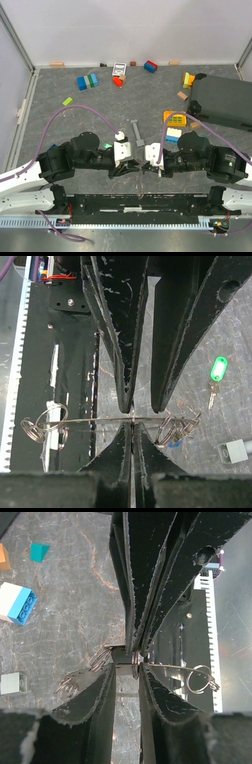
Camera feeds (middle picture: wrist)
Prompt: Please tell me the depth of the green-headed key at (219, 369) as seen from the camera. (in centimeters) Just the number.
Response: 44.3

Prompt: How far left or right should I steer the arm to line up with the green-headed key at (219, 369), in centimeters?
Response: right: 14.7

